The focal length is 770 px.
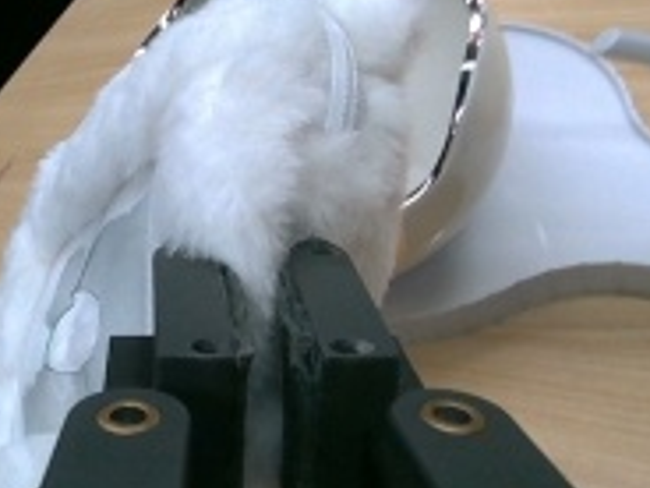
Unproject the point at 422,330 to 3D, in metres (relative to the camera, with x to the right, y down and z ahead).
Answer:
(0.033, 0.031, 0.284)

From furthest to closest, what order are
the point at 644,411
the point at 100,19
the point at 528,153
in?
the point at 100,19 → the point at 528,153 → the point at 644,411

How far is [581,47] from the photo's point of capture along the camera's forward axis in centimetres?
33.9

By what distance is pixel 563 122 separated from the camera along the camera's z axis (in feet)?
1.049

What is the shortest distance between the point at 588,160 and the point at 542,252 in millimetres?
45

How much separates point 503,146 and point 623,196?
50mm

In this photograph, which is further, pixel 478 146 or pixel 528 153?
pixel 528 153

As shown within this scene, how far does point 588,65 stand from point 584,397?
0.478 ft

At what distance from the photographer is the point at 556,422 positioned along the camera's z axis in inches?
10.00

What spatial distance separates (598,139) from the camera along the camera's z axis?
30.7 cm

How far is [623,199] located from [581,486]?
10.0 centimetres

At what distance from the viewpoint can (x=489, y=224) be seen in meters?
0.295

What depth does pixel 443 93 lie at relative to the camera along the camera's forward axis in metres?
0.249

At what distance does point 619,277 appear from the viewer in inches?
10.70

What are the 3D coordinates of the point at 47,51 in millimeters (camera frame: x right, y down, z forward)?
(-210, -147, 558)

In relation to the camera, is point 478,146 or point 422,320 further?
point 422,320

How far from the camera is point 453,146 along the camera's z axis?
0.780ft

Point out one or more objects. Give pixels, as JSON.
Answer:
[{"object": "fluff", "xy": [238, 164]}]
